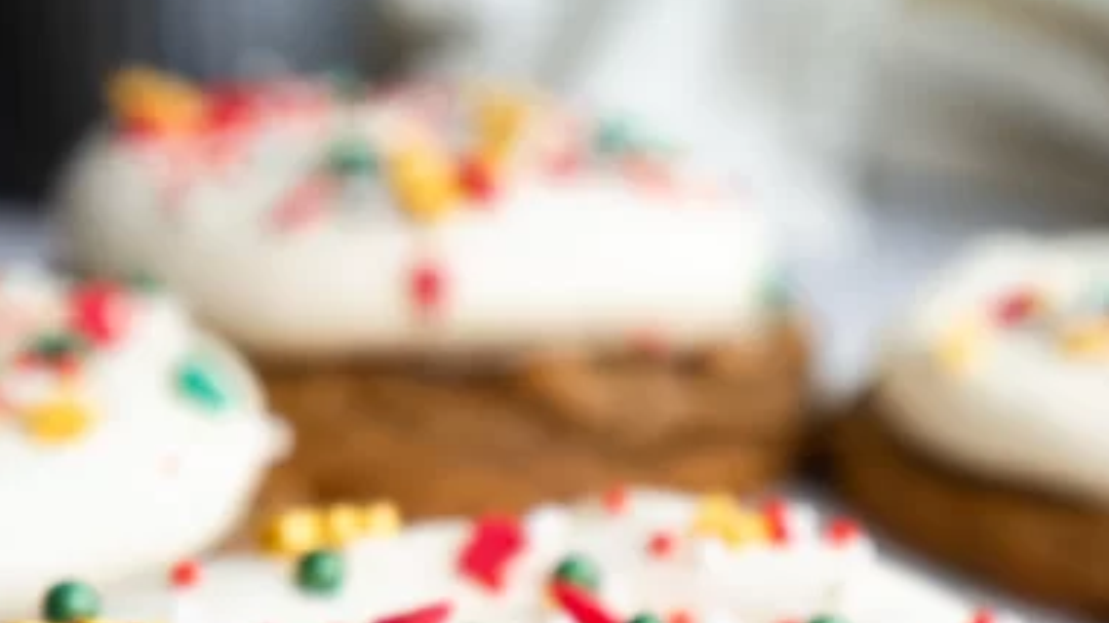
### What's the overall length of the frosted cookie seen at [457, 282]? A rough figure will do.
~73 mm

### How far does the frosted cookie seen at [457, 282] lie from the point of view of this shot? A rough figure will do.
~389 mm

